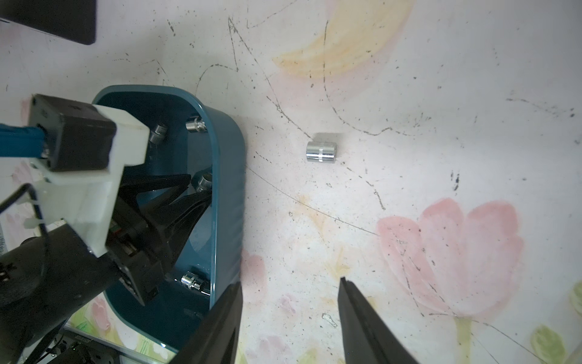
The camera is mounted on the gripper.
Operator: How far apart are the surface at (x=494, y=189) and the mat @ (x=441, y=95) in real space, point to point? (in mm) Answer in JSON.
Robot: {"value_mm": 80}
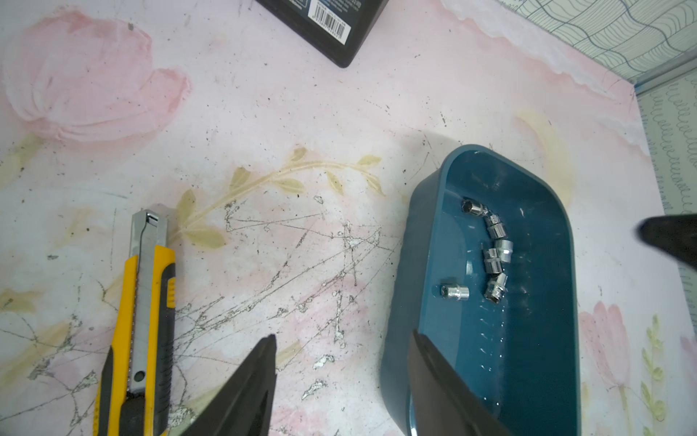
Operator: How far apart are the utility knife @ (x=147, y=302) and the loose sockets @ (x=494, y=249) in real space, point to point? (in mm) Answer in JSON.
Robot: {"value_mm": 321}
